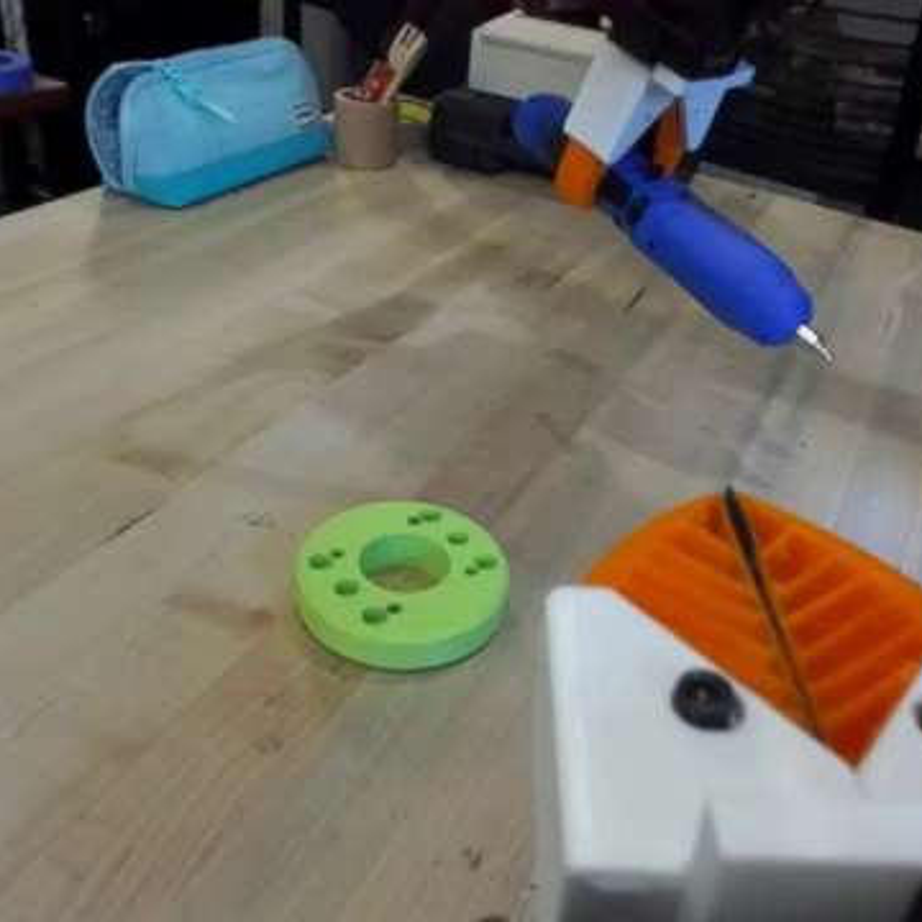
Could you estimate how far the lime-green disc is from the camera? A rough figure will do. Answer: 37 centimeters
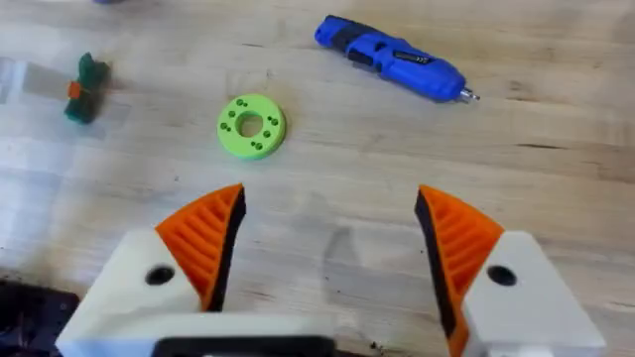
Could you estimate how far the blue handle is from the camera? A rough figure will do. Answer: 46 centimeters
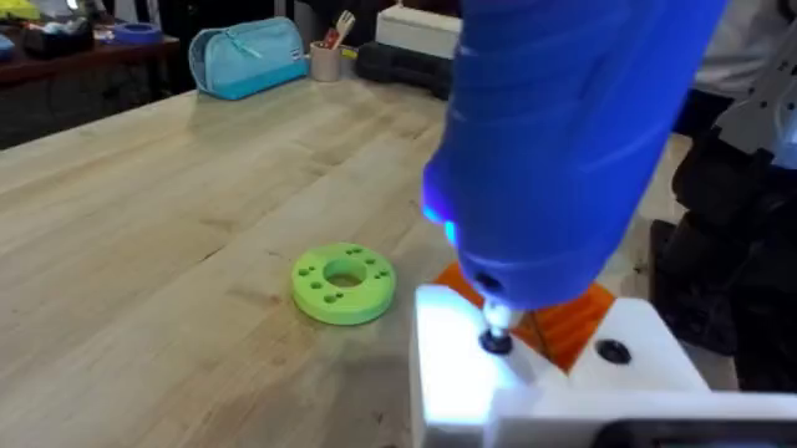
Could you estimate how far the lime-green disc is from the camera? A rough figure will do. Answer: 42 centimeters
